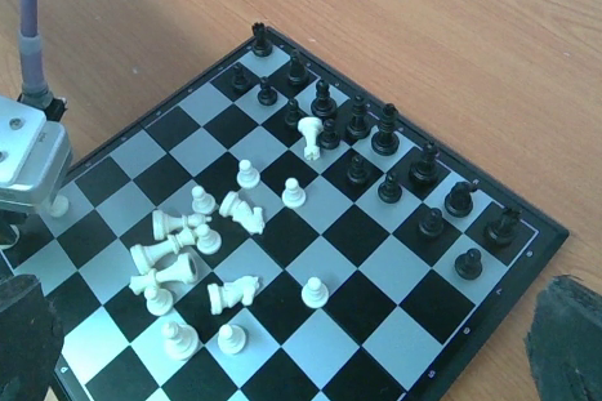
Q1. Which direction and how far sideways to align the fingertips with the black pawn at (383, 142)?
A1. 2.5 in to the right.

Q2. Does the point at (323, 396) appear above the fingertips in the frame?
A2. No.

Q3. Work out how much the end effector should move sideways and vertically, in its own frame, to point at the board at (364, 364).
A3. 1.6 in to the right, 6.6 in down.

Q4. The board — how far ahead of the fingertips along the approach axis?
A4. Around 4.8 in.

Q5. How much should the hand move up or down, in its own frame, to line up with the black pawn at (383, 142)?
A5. 3.6 in down.

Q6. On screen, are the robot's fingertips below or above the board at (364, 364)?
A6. Above.

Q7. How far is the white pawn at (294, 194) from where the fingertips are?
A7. Around 9.4 in.

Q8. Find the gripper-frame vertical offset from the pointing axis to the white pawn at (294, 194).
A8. 4.5 in down.

